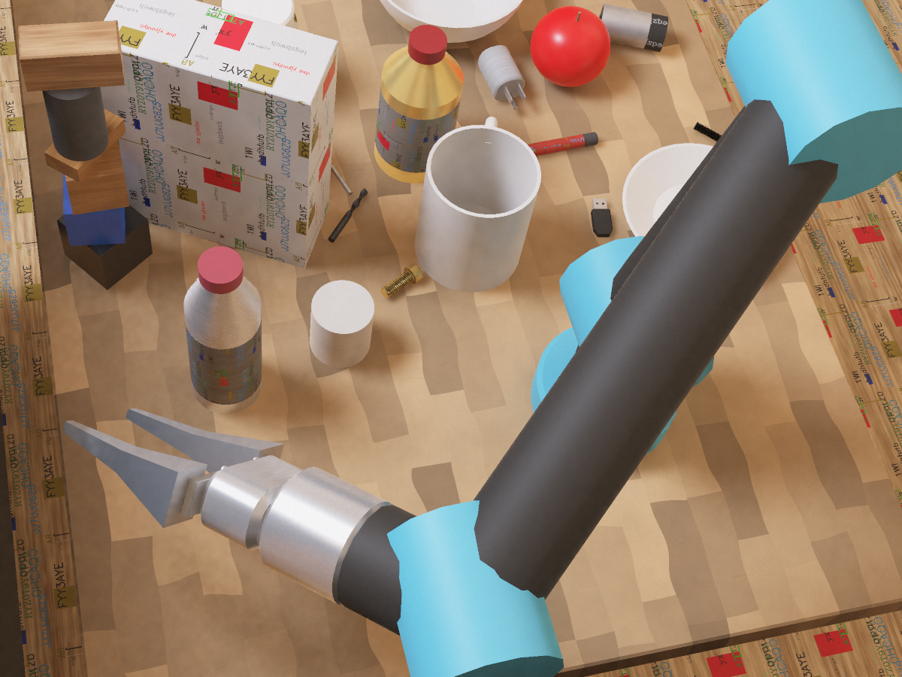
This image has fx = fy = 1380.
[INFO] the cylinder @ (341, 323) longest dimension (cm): 6.9
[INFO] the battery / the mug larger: mug
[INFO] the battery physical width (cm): 3.2
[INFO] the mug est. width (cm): 8.5
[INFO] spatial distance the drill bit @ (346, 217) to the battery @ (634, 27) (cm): 33.5
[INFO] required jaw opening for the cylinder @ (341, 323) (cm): 4.7
